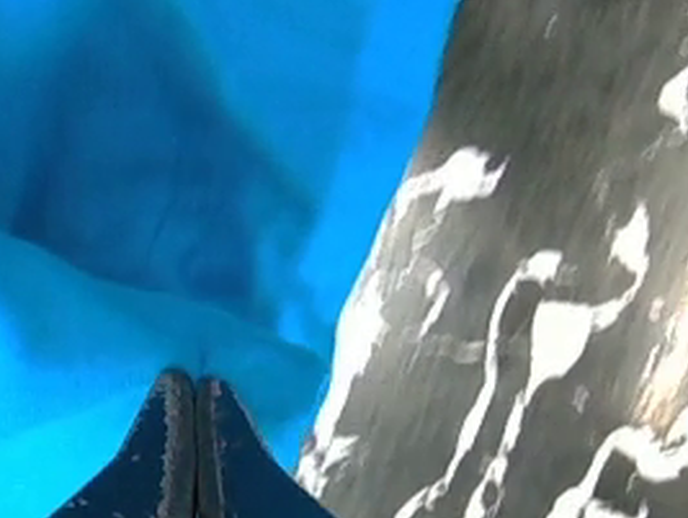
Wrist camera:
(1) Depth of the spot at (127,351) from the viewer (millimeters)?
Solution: 157
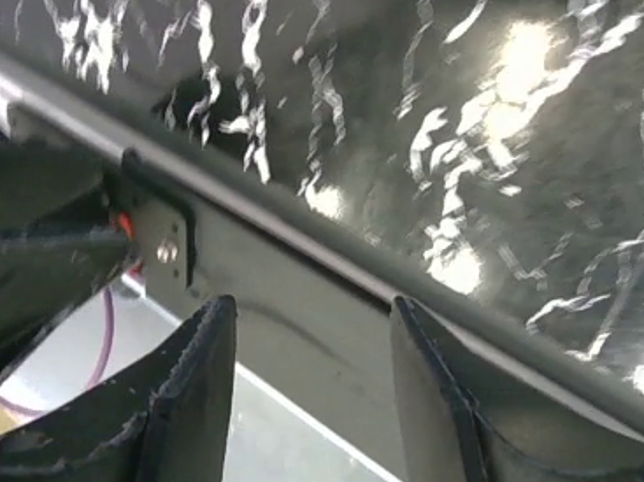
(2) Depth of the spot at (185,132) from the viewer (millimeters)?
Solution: 416
